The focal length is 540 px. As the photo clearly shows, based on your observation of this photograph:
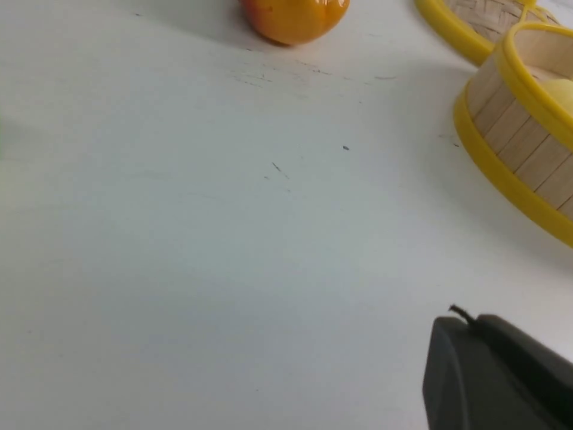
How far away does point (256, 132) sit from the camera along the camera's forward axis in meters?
0.324

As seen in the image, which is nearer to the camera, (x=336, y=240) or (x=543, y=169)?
(x=336, y=240)

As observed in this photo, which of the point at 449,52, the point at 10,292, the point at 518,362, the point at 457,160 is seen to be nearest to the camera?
the point at 518,362

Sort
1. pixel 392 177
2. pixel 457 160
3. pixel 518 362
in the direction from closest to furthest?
pixel 518 362, pixel 392 177, pixel 457 160

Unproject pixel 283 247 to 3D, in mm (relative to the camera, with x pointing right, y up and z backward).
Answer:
(-2, -16, -268)

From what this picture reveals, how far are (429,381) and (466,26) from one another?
0.488m

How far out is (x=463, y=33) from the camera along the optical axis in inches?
20.67

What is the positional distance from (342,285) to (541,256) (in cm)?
15.4

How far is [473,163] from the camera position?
15.60 inches

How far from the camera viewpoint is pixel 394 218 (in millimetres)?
317

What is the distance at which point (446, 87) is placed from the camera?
0.466m

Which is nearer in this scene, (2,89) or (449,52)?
(2,89)

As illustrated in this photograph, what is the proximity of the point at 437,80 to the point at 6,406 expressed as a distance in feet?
1.343

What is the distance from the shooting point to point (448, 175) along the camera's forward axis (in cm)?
37.2

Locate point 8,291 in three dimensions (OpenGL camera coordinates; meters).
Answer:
(-0.105, -0.029, -0.198)

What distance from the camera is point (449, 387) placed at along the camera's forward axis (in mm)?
101

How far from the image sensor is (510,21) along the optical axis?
0.553m

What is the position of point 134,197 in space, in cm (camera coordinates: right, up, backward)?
(-7.2, 0.8, -25.3)

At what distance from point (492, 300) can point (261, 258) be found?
0.132 metres

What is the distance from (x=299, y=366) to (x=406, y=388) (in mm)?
50

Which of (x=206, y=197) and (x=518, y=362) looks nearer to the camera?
(x=518, y=362)

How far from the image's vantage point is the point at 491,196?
37.4cm

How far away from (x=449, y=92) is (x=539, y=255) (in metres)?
0.173
